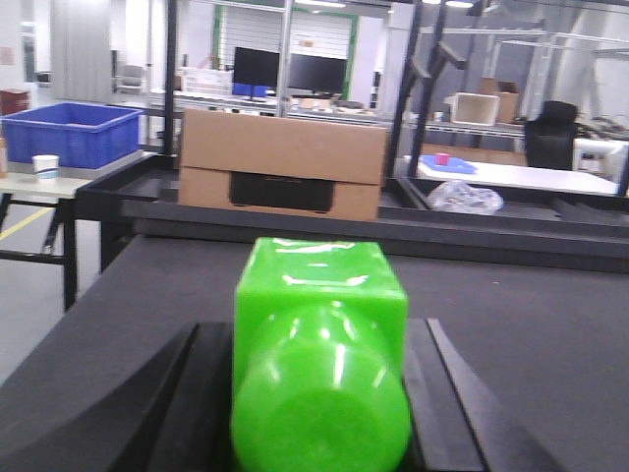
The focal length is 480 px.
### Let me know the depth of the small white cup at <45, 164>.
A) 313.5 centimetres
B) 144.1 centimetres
B

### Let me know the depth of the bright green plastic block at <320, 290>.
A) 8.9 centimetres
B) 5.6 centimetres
A

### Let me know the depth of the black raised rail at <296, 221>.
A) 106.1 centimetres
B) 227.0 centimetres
A

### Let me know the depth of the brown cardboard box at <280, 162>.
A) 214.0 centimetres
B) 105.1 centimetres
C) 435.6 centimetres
B

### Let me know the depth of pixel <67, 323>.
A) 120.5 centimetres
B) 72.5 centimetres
B

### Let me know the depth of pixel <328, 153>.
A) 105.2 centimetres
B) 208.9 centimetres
A

